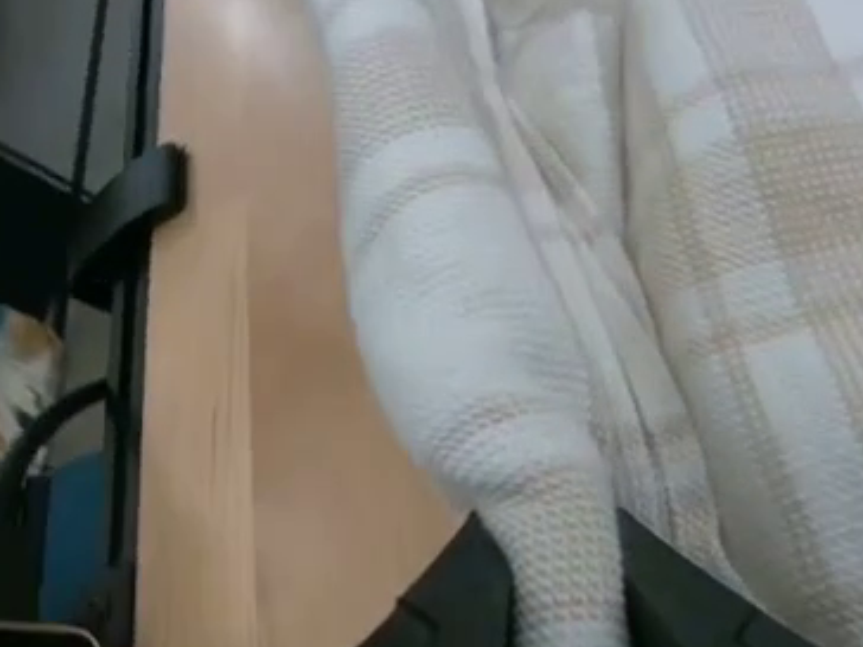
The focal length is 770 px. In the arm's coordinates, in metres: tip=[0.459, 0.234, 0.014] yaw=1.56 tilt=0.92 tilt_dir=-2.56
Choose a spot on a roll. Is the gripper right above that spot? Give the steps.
Roll: pixel (532, 487)
Spot straight below the gripper: (560, 536)
Offset right in the image: about 0.009 m (measured parallel to the ground, though from here the point appears left of the landing spot)
Offset up in the image: about 0.002 m
Image right, in the arm's axes = (cos(yaw), sin(yaw)) = (cos(1.56), sin(1.56)) = (0.011, 1.000)
Image up, in the arm's axes = (-sin(yaw), cos(yaw)) = (-1.000, 0.011)
Move = offset right * image right + offset up * image up = 0.009 * (0.011, 1.000) + 0.002 * (-1.000, 0.011) = (-0.002, 0.009) m
Target = tip + move = (0.459, 0.234) + (-0.002, 0.009) = (0.457, 0.243) m
Length of the move = sqrt((-0.002)^2 + 0.009^2) = 0.009 m
Lined up (within 0.02 m)? 0.009 < 0.02, so yes
